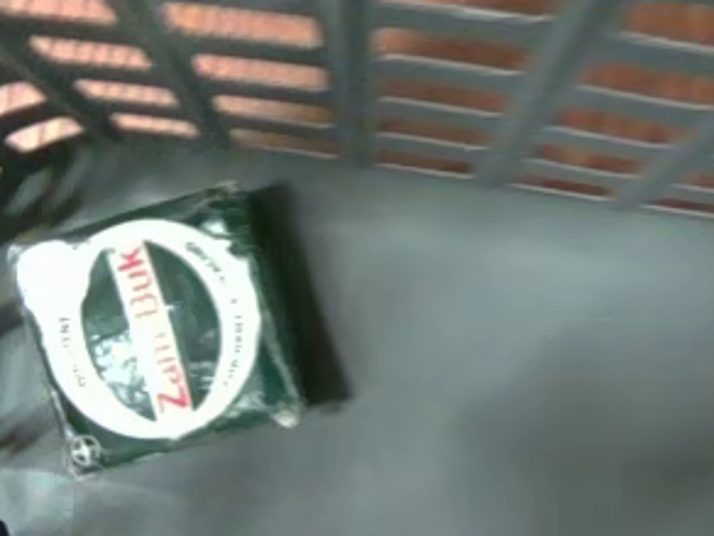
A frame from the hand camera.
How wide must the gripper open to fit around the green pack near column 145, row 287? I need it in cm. 6.2 centimetres, roughly.
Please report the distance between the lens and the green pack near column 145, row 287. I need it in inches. The depth is 8.0 inches.
